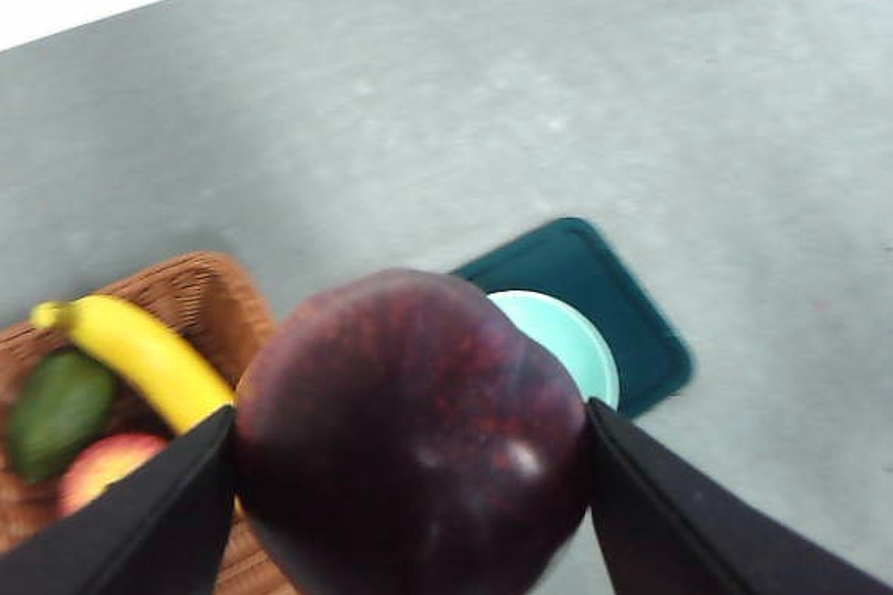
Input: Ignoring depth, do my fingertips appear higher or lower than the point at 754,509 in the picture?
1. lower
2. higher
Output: 2. higher
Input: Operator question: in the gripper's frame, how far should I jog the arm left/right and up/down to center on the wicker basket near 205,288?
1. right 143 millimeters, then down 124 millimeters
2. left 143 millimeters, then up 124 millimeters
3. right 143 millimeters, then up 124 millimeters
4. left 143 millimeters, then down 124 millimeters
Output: 4. left 143 millimeters, then down 124 millimeters
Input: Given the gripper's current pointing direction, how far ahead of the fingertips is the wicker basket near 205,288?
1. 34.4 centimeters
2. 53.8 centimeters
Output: 1. 34.4 centimeters
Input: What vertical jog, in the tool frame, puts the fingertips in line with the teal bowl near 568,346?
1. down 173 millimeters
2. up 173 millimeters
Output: 1. down 173 millimeters
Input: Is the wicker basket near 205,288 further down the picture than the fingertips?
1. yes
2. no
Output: 2. no
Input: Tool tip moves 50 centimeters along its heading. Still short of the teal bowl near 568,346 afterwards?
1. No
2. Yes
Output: 1. No
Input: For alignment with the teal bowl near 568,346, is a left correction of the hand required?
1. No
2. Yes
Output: 1. No
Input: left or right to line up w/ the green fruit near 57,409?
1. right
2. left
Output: 2. left
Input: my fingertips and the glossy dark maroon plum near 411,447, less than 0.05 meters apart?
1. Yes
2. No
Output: 1. Yes
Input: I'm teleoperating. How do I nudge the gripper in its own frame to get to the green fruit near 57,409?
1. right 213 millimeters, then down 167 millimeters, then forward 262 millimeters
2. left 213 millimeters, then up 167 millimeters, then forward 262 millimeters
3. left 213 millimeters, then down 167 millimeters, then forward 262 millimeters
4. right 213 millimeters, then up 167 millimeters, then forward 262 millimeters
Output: 3. left 213 millimeters, then down 167 millimeters, then forward 262 millimeters
